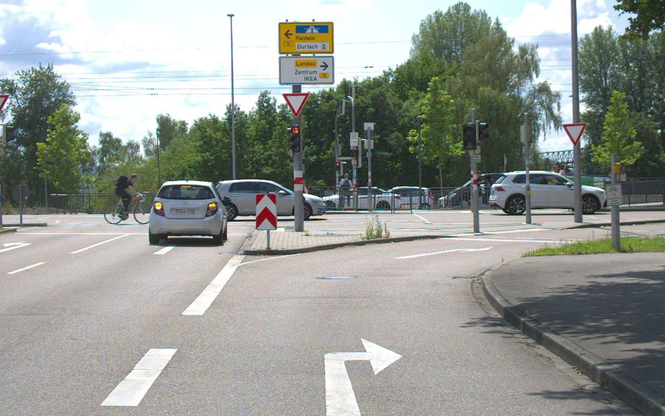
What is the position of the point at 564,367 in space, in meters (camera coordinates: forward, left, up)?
(11.03, -1.91, -1.30)

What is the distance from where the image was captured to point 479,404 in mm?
9198

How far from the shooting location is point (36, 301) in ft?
53.6

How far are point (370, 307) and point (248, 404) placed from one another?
7.02 metres

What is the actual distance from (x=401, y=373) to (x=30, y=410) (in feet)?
10.5

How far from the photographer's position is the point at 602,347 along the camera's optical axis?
11.4m

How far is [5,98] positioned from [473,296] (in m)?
26.5

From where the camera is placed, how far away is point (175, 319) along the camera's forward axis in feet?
47.4

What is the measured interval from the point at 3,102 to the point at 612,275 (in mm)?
26455

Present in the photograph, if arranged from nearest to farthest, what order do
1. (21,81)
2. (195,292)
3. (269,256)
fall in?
(195,292), (269,256), (21,81)

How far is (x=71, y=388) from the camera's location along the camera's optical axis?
9.66m

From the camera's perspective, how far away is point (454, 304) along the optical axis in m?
16.5

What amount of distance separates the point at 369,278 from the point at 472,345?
8.07 meters

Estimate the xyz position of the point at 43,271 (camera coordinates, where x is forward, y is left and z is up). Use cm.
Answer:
(2174, 472, -102)

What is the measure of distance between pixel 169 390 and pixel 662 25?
1316 cm

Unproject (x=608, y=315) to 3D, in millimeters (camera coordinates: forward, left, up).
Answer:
(13554, -2792, -1085)

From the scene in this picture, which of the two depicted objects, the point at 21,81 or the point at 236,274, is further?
the point at 21,81

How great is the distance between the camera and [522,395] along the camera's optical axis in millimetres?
9563

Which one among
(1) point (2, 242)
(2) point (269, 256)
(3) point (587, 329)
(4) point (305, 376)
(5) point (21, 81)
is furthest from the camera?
(5) point (21, 81)

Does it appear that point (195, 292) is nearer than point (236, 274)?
Yes

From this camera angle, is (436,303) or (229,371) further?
(436,303)

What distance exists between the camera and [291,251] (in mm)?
27819

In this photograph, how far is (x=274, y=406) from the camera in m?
8.98
